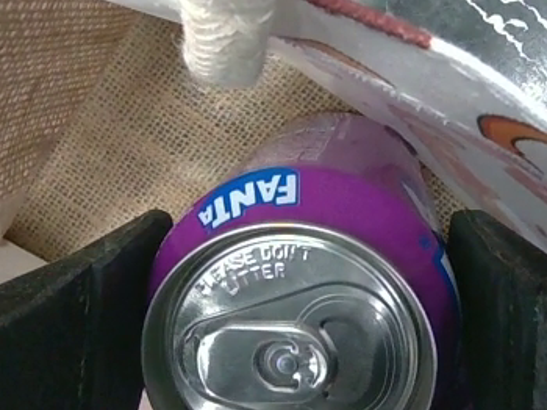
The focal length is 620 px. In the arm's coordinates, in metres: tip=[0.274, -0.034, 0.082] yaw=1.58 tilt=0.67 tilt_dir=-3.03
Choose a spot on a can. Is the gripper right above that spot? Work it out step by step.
Can: pixel (300, 334)
Where the gripper would land: (311, 222)
Error right in the image ≈ 0.003 m
Error up in the image ≈ -0.004 m
Image right, in the arm's axes = (cos(yaw), sin(yaw)) = (cos(1.58), sin(1.58)) = (-0.009, 1.000)
Image up, in the arm's axes = (-sin(yaw), cos(yaw)) = (-1.000, -0.009)
Move = error right × image right + error up × image up = 0.003 × (-0.009, 1.000) + (-0.004) × (-1.000, -0.009) = (0.004, 0.003) m
Goal = tip + move = (0.274, -0.034) + (0.004, 0.003) = (0.278, -0.031) m
Length of the move = √(0.004² + 0.003²) = 0.005 m
Lined up (within 0.02 m)? 0.005 < 0.02, so yes
